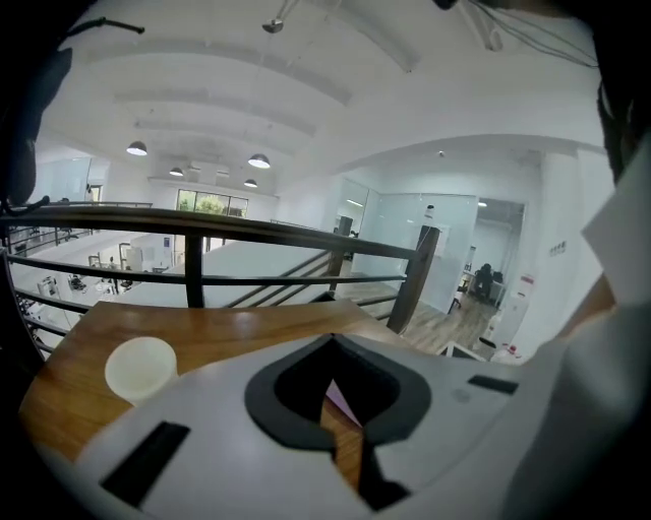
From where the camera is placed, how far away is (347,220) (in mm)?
2371

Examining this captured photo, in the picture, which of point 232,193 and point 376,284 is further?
point 232,193

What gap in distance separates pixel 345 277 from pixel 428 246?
1.004m

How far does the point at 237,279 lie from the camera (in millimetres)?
536

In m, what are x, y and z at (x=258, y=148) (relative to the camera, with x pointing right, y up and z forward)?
(-2.006, 3.244, 3.689)

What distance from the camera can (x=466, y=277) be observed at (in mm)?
3455

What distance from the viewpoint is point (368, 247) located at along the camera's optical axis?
826mm

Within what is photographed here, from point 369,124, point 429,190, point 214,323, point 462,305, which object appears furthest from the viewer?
point 462,305

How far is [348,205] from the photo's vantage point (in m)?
3.683

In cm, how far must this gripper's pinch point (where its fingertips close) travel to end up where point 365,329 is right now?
45.5

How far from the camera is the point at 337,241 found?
2.279 ft

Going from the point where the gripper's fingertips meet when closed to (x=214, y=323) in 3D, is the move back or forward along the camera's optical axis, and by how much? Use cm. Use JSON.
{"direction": "forward", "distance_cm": 24.8}

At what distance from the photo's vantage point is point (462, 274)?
2385mm

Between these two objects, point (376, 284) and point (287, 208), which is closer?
point (376, 284)

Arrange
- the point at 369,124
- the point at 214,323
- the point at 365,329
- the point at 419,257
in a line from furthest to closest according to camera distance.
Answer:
the point at 369,124 → the point at 419,257 → the point at 365,329 → the point at 214,323

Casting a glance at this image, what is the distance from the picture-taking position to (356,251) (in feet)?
2.586

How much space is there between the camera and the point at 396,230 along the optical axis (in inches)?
140.68

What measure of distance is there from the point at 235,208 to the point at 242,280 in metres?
5.980

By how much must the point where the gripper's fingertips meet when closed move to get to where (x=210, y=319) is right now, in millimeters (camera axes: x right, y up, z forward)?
(-350, -122, 257)

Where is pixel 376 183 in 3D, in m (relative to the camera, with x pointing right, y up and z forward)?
(1.307, 2.033, 3.734)

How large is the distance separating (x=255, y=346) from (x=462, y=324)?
334.2 centimetres

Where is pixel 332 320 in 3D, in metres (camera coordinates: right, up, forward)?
(0.016, -0.218, 0.525)

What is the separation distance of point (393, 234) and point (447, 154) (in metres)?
2.117

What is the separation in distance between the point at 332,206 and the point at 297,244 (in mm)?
2827

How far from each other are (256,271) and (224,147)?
4.395m

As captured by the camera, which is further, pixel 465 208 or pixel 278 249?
pixel 465 208

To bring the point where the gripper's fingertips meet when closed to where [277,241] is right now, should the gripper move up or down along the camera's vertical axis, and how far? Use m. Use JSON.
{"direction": "up", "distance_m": 0.122}
